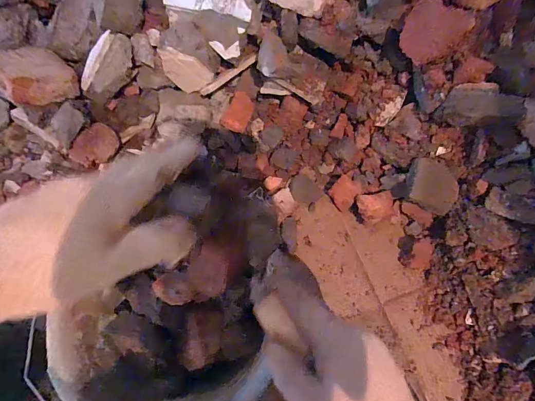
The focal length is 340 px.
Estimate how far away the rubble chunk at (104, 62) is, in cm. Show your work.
Edge pixels: (106, 31), (106, 102)
Real size ≈ 9.9 cm
Size in the image = 102 - 31 = 71 px
Depth = focal length × real size / size in the image = 340 × 9.9 / 71 = 47.4 cm
